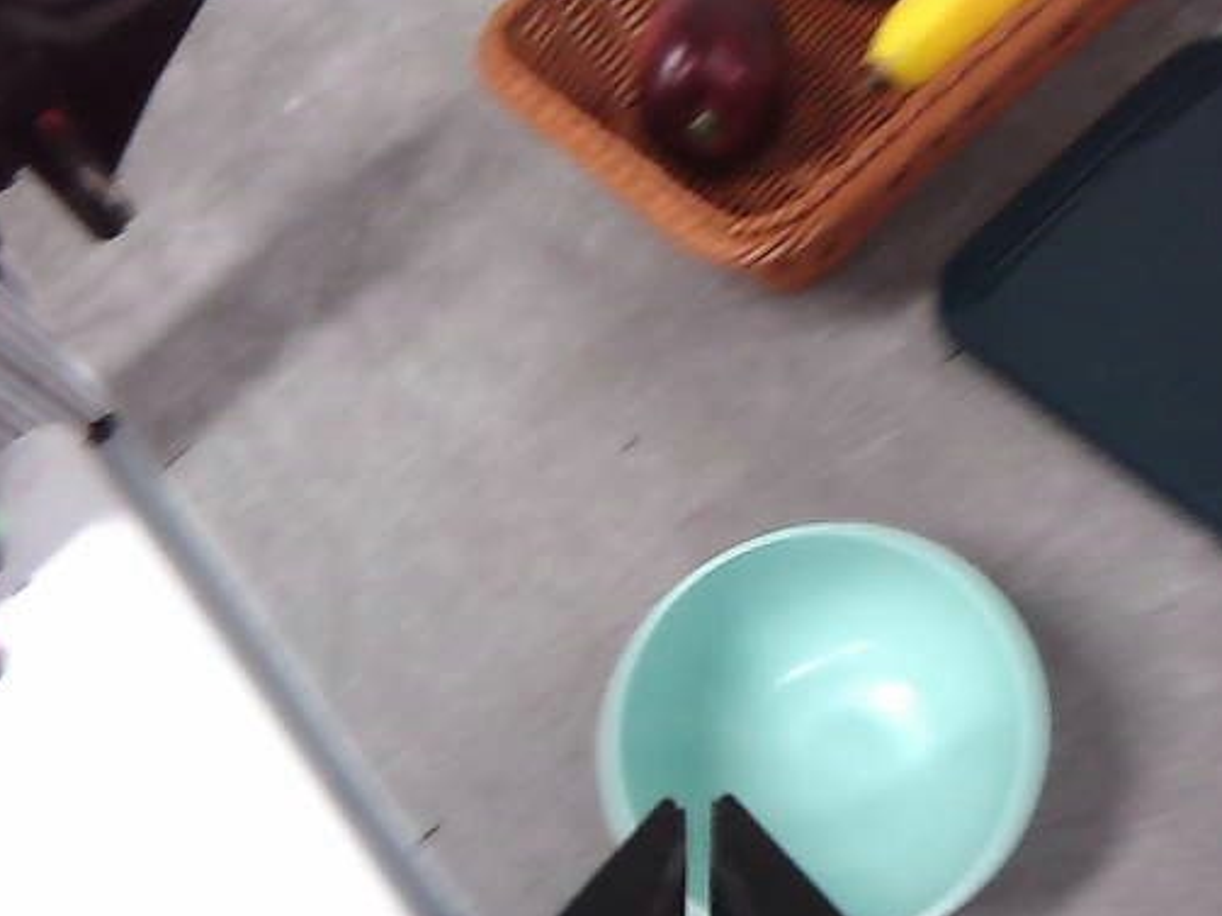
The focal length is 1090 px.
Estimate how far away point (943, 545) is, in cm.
36.9
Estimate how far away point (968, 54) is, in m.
0.366
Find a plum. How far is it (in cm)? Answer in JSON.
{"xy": [708, 66], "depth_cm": 40.2}
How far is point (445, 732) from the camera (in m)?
0.391
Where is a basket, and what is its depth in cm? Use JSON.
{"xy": [822, 232], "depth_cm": 36.1}
